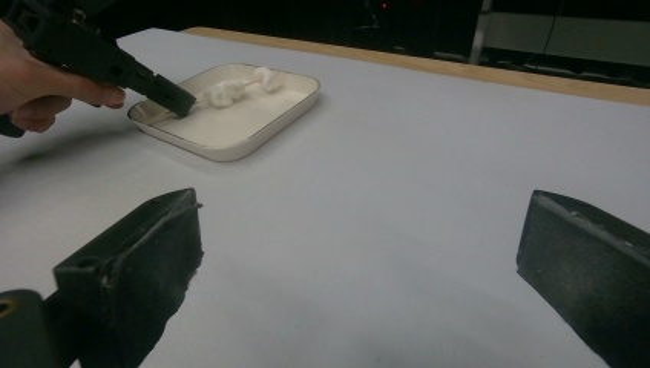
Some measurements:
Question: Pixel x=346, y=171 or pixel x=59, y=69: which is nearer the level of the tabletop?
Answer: pixel x=346, y=171

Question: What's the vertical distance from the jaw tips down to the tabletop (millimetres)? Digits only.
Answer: 79

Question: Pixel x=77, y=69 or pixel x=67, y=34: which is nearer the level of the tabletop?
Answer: pixel x=77, y=69

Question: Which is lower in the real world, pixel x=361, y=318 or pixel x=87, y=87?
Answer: pixel x=361, y=318

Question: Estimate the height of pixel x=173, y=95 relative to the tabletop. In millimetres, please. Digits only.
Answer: 30

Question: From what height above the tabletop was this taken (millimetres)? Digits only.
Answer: 157

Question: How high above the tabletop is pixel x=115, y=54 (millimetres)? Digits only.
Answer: 78

